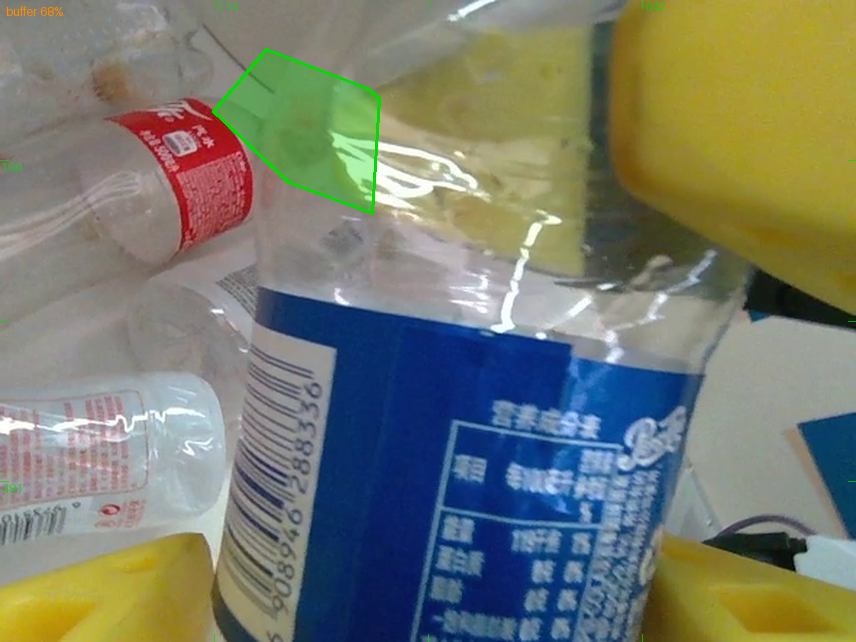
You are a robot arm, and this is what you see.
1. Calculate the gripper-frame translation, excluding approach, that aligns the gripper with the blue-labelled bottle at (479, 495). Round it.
Right by 0.01 m, then up by 0.03 m.
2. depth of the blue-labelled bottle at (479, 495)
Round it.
Roughly 0.06 m.
